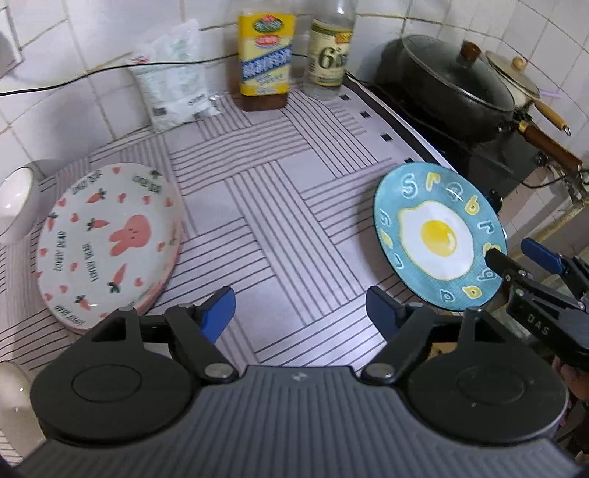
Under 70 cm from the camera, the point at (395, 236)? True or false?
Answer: True.
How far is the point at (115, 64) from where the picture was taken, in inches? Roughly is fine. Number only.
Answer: 10
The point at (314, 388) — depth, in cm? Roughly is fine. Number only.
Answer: 6
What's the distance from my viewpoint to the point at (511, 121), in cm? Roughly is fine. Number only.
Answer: 35
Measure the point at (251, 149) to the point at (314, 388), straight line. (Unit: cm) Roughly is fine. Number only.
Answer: 34
